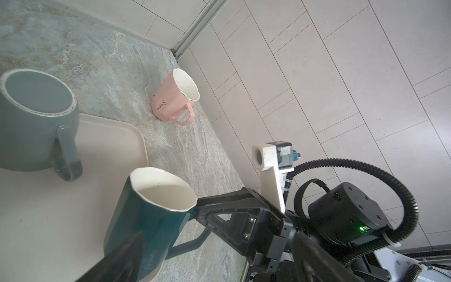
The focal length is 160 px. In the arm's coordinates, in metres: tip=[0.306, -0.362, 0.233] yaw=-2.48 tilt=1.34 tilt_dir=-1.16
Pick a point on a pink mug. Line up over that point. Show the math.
Pink mug: at (176, 97)
Where the gripper would land: (88, 280)
Error right in the picture ≈ -0.005 m, after correcting for the viewing angle (in raw pixels, the point is right of the landing spot)
Error up in the picture ≈ 0.298 m
Picture right, in the arm's axes = (cos(yaw), sin(yaw)) = (cos(-2.48), sin(-2.48)) = (-0.789, -0.614)
Picture up, in the arm's axes = (-sin(yaw), cos(yaw)) = (0.614, -0.789)
Move = error right × picture right + error up × picture up = -0.005 × (-0.789, -0.614) + 0.298 × (0.614, -0.789) = (0.187, -0.232) m
Target = tip + move = (0.306, -0.362) + (0.187, -0.232) = (0.493, -0.594) m
Distance to move = √(0.187² + (-0.232)²) = 0.298 m
Lined up before the move (within 0.02 m)? 0.298 ≥ 0.02, so no
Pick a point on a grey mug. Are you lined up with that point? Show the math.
Grey mug: at (40, 115)
Where the gripper would land: (88, 280)
Error right in the picture ≈ -0.126 m
Error up in the picture ≈ 0.102 m
Picture right, in the arm's axes = (cos(yaw), sin(yaw)) = (cos(-2.48), sin(-2.48)) = (-0.789, -0.614)
Picture up, in the arm's axes = (-sin(yaw), cos(yaw)) = (0.614, -0.789)
Move = error right × picture right + error up × picture up = -0.126 × (-0.789, -0.614) + 0.102 × (0.614, -0.789) = (0.162, -0.003) m
Target = tip + move = (0.306, -0.362) + (0.162, -0.003) = (0.468, -0.365) m
Distance to move = √(0.162² + (-0.003)²) = 0.162 m
Lined up (within 0.02 m)? 0.162 ≥ 0.02, so no
